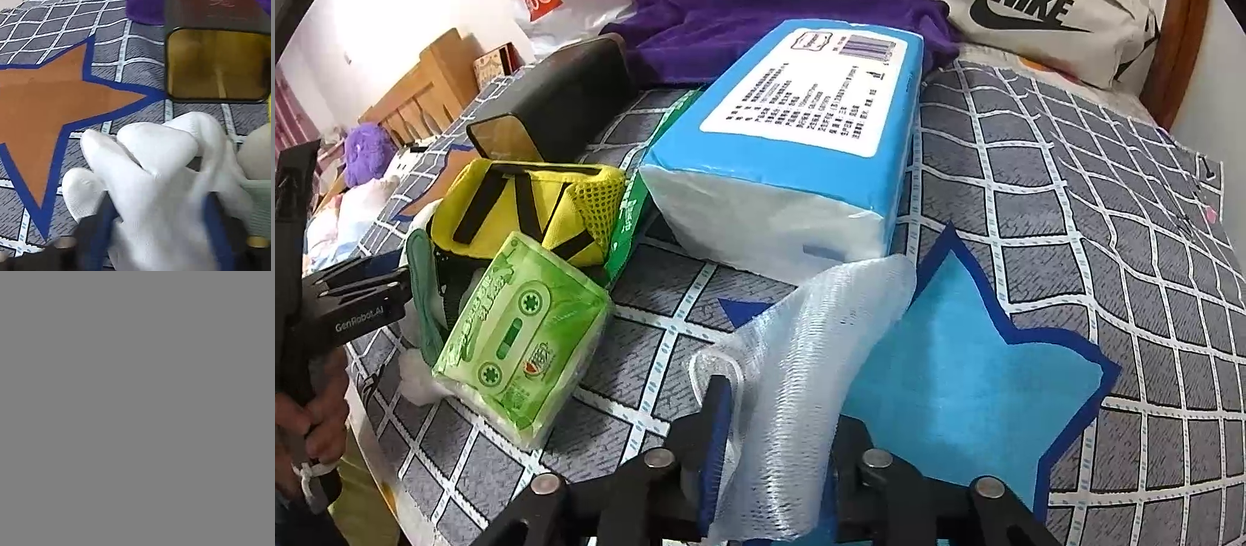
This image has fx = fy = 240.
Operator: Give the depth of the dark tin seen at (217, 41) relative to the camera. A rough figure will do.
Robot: 125 millimetres.
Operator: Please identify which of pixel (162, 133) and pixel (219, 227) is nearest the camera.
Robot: Pixel (219, 227).
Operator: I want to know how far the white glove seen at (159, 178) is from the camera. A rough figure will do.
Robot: 102 millimetres.
